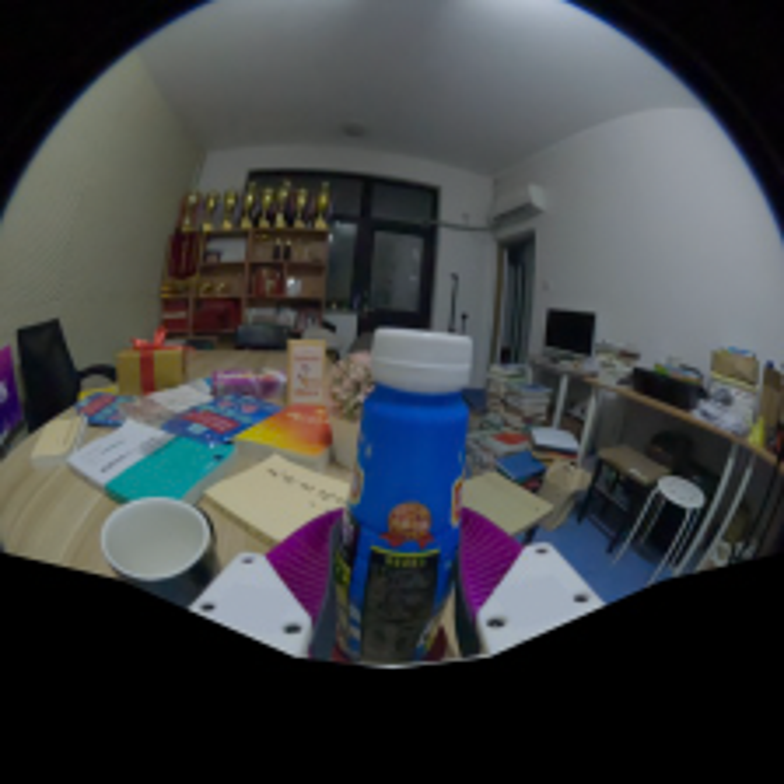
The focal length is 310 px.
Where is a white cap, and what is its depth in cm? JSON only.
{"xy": [421, 358], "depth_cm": 9.4}
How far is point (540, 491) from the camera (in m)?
1.575
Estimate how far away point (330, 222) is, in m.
3.089
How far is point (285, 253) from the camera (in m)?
2.874
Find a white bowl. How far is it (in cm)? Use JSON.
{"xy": [155, 540], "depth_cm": 12.9}
